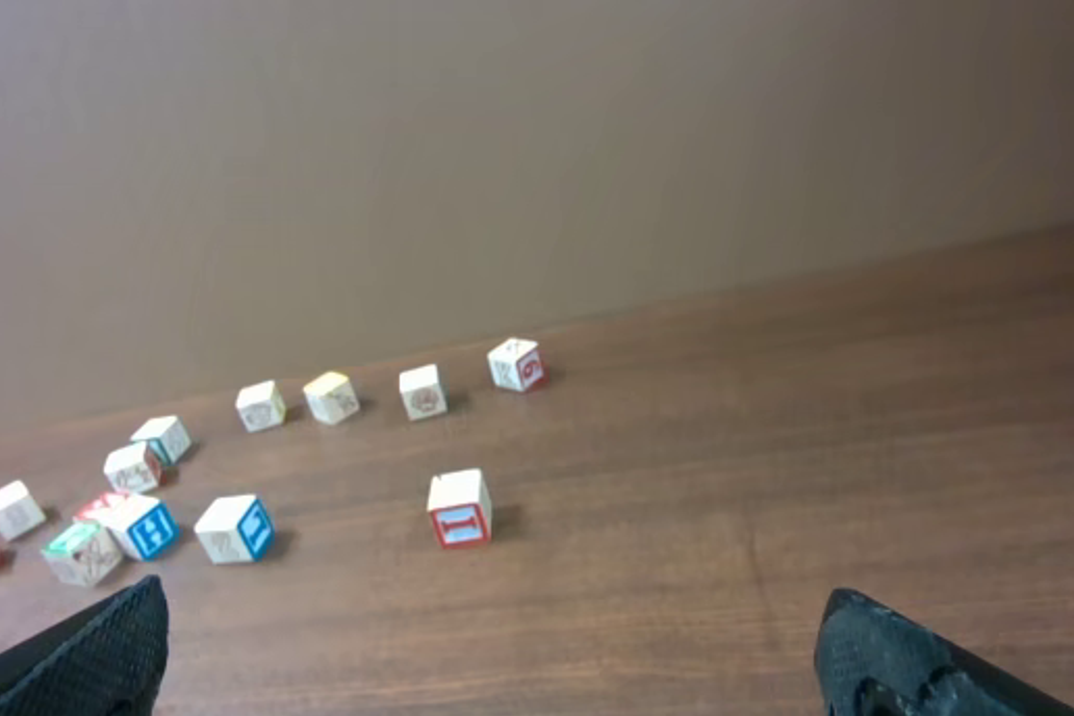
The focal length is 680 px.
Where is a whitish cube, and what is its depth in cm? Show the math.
Location: (80, 552)
Edges: (59, 575), (108, 533)
Size in the image = sqrt((108 - 59)^2 + (575 - 533)^2) = 65 px
Physical size ≈ 4.1 cm
Distance from the camera = focal length * physical size / size in the image = 680 * 4.1 / 65 = 42.9 cm
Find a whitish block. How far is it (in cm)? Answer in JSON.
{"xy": [11, 508], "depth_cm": 51.3}
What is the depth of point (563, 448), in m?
0.444
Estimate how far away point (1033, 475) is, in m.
0.325
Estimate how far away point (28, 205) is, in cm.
60.6
